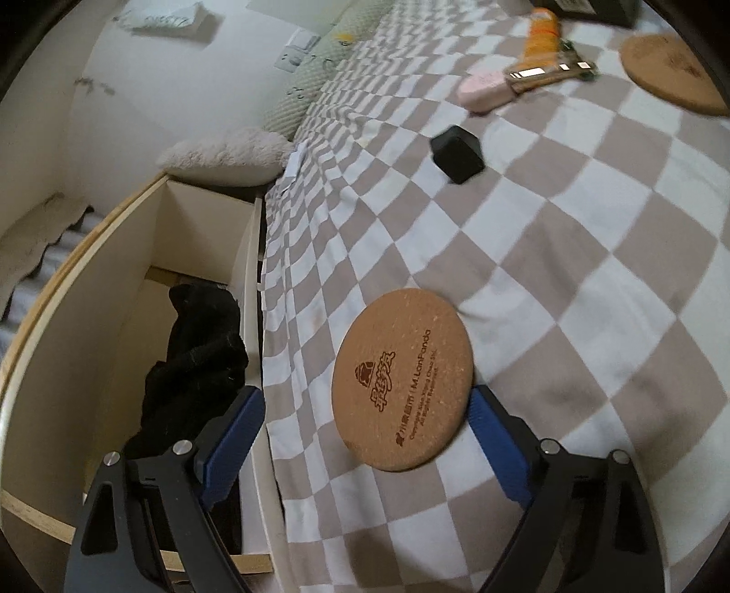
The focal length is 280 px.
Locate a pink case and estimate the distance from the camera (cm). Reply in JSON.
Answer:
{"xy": [483, 91], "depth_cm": 13.2}

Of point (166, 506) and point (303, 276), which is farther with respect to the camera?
point (303, 276)

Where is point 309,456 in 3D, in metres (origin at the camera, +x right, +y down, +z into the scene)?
(-0.039, 0.106, 0.186)

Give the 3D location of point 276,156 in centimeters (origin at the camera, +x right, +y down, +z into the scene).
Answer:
(-20.3, -37.2, 57.2)

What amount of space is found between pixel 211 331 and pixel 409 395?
307 mm

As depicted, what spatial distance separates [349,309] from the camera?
0.651 feet

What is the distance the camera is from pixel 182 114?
0.614 meters

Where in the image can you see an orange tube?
(541, 33)

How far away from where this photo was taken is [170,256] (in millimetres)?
616

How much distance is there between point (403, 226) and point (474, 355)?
104mm

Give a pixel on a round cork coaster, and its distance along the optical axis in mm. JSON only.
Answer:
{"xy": [404, 384], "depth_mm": 125}

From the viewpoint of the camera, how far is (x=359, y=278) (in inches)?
7.89

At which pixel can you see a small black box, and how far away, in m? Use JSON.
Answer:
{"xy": [457, 153], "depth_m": 0.137}

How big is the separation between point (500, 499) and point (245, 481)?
0.785 feet

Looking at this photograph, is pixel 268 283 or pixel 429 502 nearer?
pixel 429 502

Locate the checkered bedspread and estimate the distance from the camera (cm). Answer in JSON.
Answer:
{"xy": [570, 255], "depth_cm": 8.8}

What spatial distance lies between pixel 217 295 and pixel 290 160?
342 mm

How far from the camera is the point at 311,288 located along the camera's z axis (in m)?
0.257

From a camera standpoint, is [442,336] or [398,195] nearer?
[442,336]

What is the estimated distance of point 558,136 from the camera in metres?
0.099

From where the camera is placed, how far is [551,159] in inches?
4.01

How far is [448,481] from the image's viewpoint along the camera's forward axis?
0.099 metres
